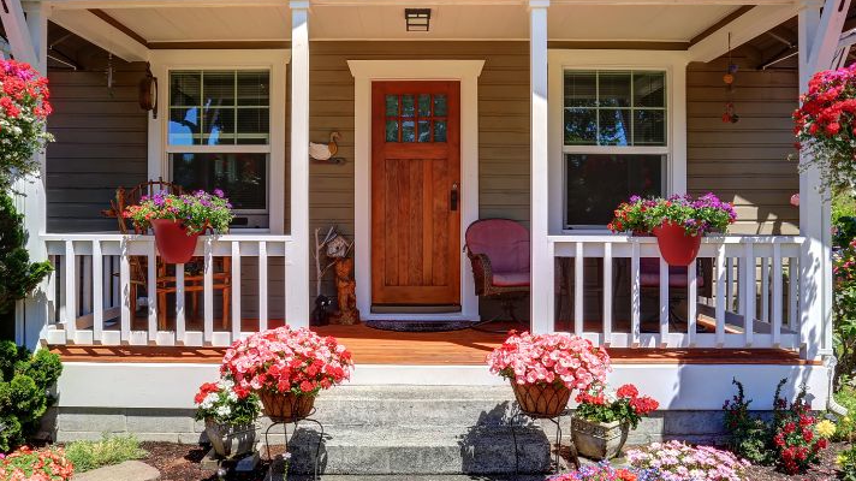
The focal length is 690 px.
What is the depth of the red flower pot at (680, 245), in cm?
434.0
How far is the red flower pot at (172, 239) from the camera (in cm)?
439.1
